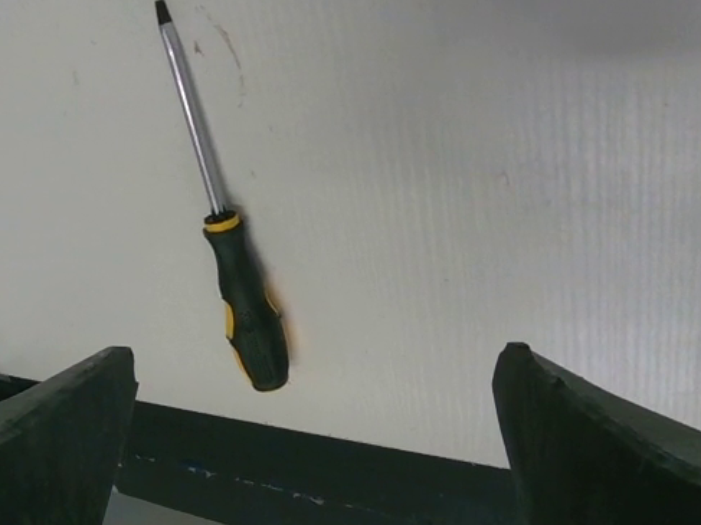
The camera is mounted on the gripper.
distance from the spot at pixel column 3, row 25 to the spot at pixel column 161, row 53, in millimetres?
~95 mm
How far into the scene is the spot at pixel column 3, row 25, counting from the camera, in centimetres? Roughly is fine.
~30 cm
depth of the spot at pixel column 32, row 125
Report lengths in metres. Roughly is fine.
~0.33 m
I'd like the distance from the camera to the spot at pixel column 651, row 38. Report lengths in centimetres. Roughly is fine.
~20 cm
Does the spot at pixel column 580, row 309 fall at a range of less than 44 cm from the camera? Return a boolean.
true
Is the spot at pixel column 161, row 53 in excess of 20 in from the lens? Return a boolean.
false
